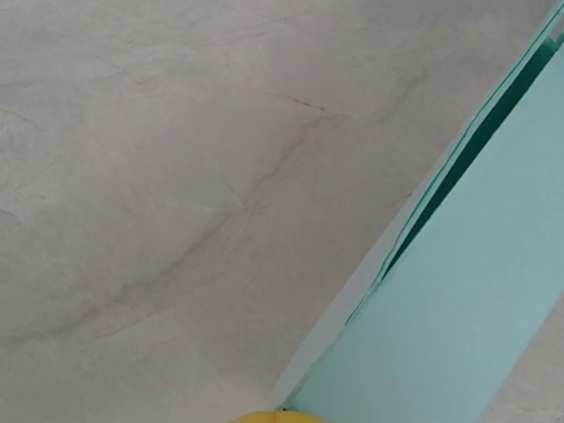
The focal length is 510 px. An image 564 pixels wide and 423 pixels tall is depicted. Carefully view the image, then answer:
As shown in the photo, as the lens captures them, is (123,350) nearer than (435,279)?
No

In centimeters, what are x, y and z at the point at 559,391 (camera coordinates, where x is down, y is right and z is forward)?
(7.9, 12.2, 21.8)

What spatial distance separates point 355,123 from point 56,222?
16.3cm

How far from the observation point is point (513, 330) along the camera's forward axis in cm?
12.4

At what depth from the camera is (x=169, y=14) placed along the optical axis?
0.998 feet

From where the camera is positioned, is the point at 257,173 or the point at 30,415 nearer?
the point at 30,415

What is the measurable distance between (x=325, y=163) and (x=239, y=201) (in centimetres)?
4.9

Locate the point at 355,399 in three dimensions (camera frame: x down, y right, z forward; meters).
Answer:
(0.045, 0.017, 0.118)

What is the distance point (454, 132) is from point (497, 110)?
5.05 inches

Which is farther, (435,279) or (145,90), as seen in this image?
(145,90)

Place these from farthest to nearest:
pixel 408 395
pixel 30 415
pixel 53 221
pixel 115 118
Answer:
pixel 115 118
pixel 53 221
pixel 30 415
pixel 408 395

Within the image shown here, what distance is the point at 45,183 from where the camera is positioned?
263 mm

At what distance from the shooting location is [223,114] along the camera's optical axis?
0.908 feet

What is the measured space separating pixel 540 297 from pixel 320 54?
7.92 inches

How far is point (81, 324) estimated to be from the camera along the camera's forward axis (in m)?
0.234

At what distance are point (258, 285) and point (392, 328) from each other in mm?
122

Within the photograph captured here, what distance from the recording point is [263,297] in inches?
9.33

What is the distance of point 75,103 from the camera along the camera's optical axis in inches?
11.09

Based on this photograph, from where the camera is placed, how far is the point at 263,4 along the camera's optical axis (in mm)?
305

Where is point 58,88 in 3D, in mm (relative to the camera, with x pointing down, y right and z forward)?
(-69, -125, 286)

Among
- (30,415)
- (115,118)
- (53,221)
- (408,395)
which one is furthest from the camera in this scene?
(115,118)

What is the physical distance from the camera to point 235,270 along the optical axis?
0.243 metres
